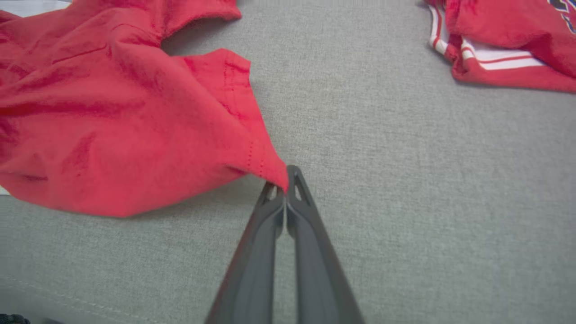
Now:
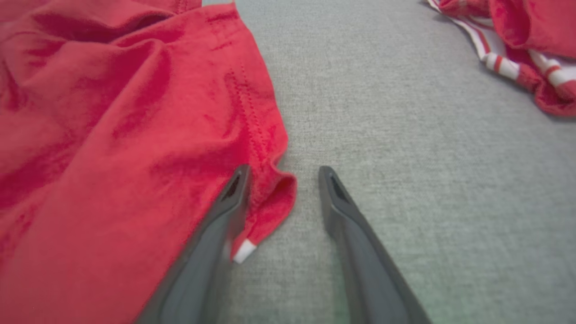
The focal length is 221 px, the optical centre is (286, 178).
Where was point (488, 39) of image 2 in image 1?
[442, 24]
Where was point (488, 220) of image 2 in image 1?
[382, 127]
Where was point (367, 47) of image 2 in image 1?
[353, 21]
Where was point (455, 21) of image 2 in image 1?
[430, 8]
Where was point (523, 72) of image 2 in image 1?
[447, 50]
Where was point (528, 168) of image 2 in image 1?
[420, 106]
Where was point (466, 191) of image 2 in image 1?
[376, 112]
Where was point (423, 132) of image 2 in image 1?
[365, 79]
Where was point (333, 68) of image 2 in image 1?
[324, 33]
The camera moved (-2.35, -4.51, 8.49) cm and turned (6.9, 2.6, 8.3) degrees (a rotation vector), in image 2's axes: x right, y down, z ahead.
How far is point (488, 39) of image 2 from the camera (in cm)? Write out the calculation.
Match in image 1: (442, 24)
Lens distortion: too large to triangulate
Depth by eye ≈ 15.3 cm
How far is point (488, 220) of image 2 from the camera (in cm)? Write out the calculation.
Match in image 1: (382, 127)
Lens distortion: too large to triangulate
Depth by eye ≈ 8.7 cm
